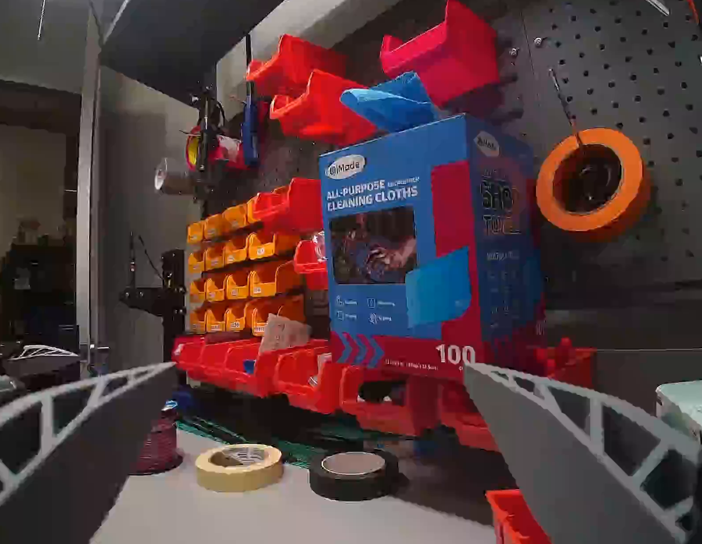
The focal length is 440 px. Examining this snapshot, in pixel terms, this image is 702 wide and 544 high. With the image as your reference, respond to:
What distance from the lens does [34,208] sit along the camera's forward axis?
3.616 meters

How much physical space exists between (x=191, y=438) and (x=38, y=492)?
751 millimetres

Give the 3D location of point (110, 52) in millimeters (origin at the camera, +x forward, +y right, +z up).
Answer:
(992, -617, 566)

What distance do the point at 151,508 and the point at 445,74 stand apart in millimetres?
630

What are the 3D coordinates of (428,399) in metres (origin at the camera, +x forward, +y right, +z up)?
(0.469, 0.084, -0.138)

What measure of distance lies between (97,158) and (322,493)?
1.574 m

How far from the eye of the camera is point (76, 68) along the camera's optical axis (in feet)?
7.598

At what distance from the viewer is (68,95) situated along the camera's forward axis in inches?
90.89

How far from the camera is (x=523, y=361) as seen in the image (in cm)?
40.1

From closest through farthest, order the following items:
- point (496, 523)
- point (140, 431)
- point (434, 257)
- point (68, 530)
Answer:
point (68, 530) → point (140, 431) → point (496, 523) → point (434, 257)

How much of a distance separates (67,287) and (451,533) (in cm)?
398.9

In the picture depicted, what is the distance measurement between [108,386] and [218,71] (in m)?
1.479

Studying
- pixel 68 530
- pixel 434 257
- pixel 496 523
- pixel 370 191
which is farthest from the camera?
pixel 370 191

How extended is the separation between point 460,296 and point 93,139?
1648 millimetres

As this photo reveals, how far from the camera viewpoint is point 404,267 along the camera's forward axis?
0.417 metres

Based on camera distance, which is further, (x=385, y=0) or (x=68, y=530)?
(x=385, y=0)

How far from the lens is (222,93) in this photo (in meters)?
1.321

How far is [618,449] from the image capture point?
0.074 metres

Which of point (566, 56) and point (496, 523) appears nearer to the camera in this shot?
point (496, 523)

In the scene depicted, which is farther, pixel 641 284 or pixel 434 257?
pixel 641 284

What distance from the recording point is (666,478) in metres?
0.064

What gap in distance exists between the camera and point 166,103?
1713mm

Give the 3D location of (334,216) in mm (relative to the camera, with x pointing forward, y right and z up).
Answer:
(474, -18, 61)
